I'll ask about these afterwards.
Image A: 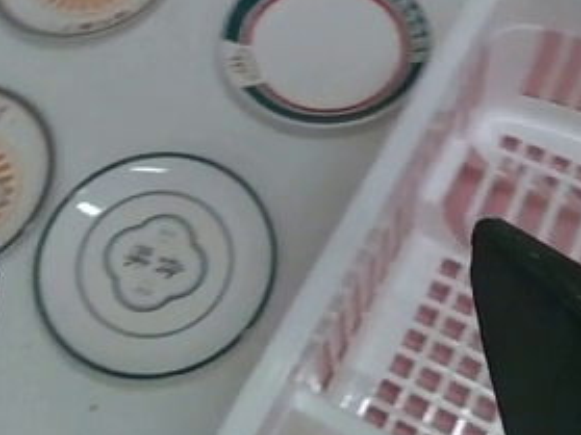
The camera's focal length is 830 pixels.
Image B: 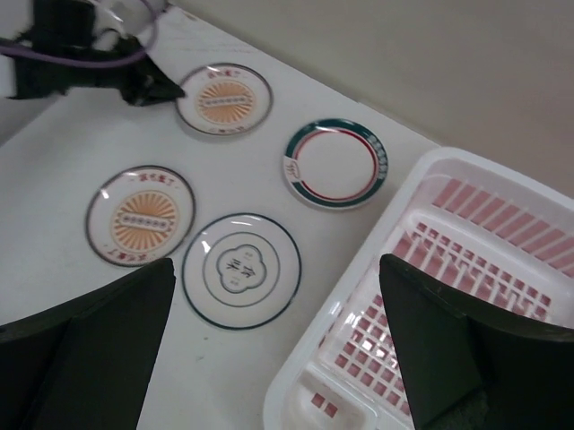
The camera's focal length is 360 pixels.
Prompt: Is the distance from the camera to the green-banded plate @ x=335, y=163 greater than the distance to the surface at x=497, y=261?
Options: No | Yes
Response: Yes

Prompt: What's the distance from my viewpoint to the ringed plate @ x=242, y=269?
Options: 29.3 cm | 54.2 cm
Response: 54.2 cm

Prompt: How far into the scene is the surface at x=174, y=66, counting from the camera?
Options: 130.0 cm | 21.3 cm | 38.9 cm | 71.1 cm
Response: 71.1 cm

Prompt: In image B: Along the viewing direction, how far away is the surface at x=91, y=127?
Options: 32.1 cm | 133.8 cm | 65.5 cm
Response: 65.5 cm

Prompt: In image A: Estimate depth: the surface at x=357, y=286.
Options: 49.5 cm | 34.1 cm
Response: 49.5 cm

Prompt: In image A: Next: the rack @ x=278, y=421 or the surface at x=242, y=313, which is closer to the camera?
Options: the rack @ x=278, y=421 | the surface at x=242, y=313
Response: the rack @ x=278, y=421

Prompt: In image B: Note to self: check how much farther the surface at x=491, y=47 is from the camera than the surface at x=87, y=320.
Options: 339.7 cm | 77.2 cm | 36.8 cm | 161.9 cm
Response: 36.8 cm

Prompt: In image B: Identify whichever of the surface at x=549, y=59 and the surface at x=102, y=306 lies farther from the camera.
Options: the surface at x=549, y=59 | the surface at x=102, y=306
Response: the surface at x=549, y=59

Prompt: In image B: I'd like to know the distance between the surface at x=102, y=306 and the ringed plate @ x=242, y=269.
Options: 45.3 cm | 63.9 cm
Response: 45.3 cm

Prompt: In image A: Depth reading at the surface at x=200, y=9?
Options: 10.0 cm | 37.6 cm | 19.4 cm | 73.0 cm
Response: 73.0 cm

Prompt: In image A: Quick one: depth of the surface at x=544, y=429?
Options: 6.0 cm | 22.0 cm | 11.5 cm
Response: 11.5 cm

